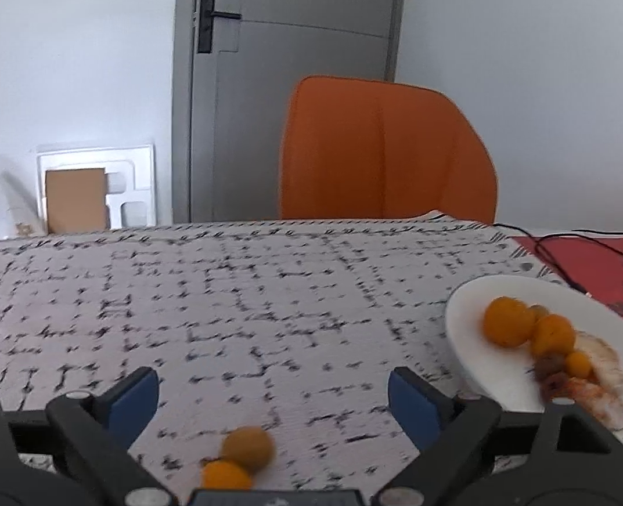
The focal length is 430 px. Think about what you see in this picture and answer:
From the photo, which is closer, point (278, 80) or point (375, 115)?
point (375, 115)

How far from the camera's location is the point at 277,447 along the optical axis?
222 millimetres

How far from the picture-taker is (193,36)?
1379mm

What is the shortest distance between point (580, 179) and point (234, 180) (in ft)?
4.058

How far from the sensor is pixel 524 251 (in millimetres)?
483

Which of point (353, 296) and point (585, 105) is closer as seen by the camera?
point (353, 296)

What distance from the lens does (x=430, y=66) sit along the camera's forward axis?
1448 millimetres

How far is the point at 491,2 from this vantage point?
42.73 inches

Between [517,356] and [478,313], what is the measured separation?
0.049 metres

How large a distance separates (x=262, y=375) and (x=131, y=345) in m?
0.095

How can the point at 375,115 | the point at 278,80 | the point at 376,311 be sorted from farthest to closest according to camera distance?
the point at 278,80
the point at 375,115
the point at 376,311

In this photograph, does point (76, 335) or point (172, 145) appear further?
point (172, 145)

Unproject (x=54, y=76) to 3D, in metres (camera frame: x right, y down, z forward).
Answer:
(-0.920, -0.661, 1.277)

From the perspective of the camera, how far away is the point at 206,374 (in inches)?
10.21

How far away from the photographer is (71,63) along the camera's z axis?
4.197 feet

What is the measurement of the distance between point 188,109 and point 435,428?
158.5 centimetres

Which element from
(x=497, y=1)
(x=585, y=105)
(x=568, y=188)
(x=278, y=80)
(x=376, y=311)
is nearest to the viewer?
(x=376, y=311)

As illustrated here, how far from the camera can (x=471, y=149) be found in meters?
0.817

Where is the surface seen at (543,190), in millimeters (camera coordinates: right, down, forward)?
(621, -172, 1030)

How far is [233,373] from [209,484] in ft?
0.299

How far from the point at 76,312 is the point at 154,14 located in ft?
4.598

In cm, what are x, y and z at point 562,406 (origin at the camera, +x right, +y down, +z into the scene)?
(6.2, 3.6, 8.8)

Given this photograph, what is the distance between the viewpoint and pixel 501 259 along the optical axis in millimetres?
468
